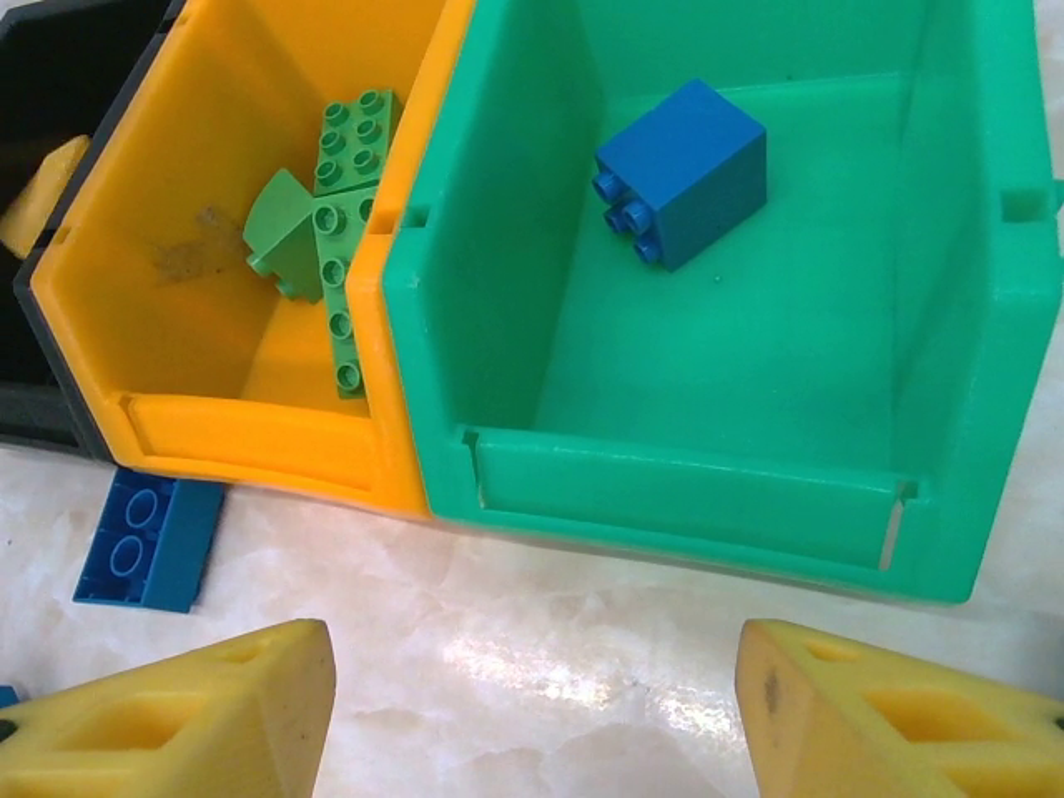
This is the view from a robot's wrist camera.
Is the green container at pixel x=795, y=406's pixel x-coordinate greater than half the image width? Answer in JSON.
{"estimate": "yes"}

Suppose the green container at pixel x=795, y=406 moved straight down the image without any sideways drift. Would it end up in the right half of the frame? Answer in JSON.
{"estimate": "yes"}

